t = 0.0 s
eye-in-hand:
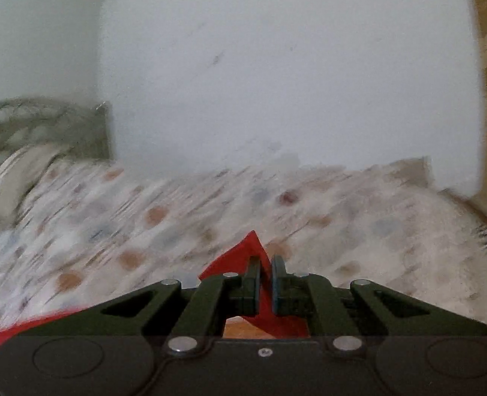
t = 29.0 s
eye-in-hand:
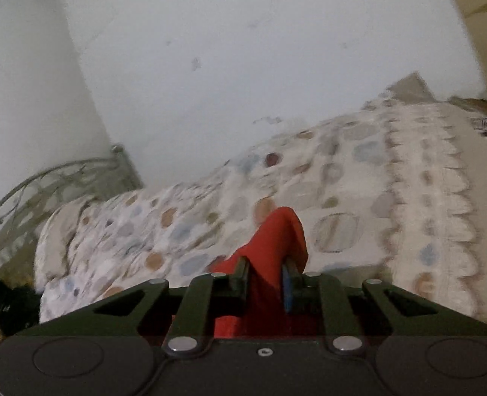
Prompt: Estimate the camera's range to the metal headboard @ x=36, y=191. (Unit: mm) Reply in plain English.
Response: The metal headboard @ x=36, y=191 is at a depth of 1403 mm.

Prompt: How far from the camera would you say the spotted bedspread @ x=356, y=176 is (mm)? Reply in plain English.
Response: The spotted bedspread @ x=356, y=176 appears at a camera distance of 480 mm.

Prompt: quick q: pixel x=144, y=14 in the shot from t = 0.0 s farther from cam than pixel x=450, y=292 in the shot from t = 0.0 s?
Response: Yes

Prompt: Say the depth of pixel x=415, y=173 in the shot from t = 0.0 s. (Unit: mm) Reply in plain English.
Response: Relative to the camera, pixel x=415, y=173 in the shot from t = 0.0 s sits at a depth of 936 mm.

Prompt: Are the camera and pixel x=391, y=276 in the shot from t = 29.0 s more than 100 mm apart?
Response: Yes

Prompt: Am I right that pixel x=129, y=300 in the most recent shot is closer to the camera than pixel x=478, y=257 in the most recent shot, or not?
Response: Yes

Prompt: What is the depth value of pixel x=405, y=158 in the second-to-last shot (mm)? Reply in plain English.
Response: Seen from the camera, pixel x=405, y=158 in the second-to-last shot lies at a depth of 1181 mm.

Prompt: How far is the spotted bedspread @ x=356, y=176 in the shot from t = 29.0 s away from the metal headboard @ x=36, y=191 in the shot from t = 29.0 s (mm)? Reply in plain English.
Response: From the spotted bedspread @ x=356, y=176 in the shot from t = 29.0 s to the metal headboard @ x=36, y=191 in the shot from t = 29.0 s it is 1763 mm.

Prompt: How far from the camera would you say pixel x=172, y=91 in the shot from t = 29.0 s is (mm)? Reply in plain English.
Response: The distance from the camera to pixel x=172, y=91 in the shot from t = 29.0 s comes out to 1613 mm.

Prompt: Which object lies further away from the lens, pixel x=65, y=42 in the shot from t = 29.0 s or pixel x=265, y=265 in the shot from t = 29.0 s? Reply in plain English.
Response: Of pixel x=65, y=42 in the shot from t = 29.0 s and pixel x=265, y=265 in the shot from t = 29.0 s, the one farther from the camera is pixel x=65, y=42 in the shot from t = 29.0 s.

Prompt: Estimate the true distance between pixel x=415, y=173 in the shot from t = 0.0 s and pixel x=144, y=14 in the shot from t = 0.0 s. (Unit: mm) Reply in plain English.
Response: The distance from pixel x=415, y=173 in the shot from t = 0.0 s to pixel x=144, y=14 in the shot from t = 0.0 s is 1817 mm.

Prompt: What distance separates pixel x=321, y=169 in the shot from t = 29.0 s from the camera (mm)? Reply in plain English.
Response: The estimated depth of pixel x=321, y=169 in the shot from t = 29.0 s from the camera is 546 mm.

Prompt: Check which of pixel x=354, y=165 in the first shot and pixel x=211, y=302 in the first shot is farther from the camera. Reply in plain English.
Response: Given pixel x=354, y=165 in the first shot and pixel x=211, y=302 in the first shot, the farther one from the lens is pixel x=354, y=165 in the first shot.

